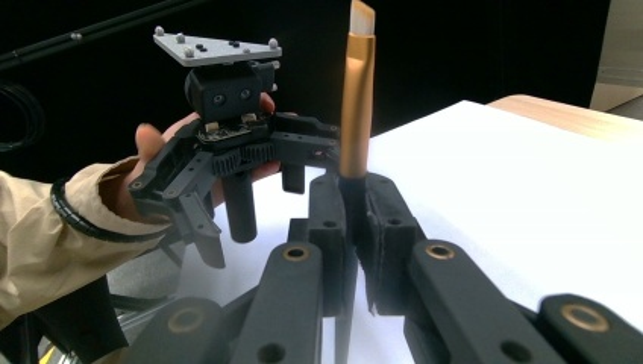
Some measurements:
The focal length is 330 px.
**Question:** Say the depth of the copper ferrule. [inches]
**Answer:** about 3.3 inches

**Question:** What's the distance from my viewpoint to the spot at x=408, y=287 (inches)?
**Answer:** about 3.1 inches

